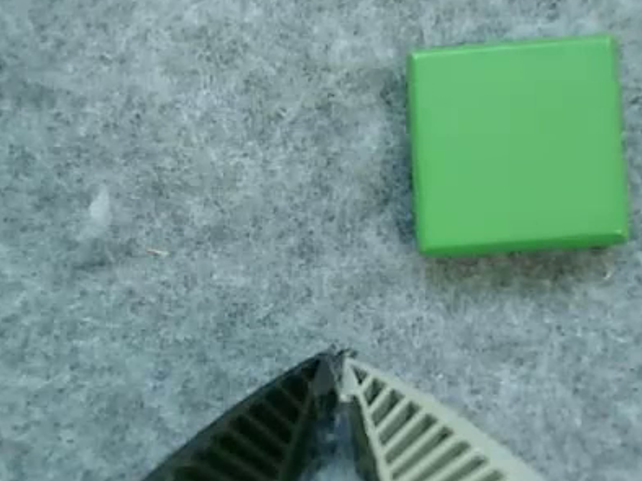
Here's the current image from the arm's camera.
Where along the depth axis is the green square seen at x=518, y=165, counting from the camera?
The depth is 4.8 in.
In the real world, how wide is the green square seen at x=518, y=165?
About 1.3 in.
